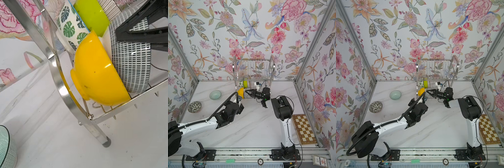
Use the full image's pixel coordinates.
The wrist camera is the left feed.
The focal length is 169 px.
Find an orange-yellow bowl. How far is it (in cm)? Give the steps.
Location: (97, 76)
Edges: (78, 45), (110, 106)
Size in pixels = sqrt((110 - 78)**2 + (106 - 45)**2) = 69 px
Physical size ~ 8.9 cm
Distance = focal length * physical size / size in pixels = 169 * 8.9 / 69 = 21.8 cm
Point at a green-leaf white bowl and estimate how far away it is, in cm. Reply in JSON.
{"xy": [69, 28], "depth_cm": 29.3}
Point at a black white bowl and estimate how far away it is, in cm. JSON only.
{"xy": [131, 62], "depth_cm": 19.5}
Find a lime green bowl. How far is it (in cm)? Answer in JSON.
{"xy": [91, 12], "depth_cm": 28.7}
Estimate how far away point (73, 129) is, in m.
0.339
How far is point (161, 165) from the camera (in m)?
0.238
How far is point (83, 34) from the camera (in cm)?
28.8
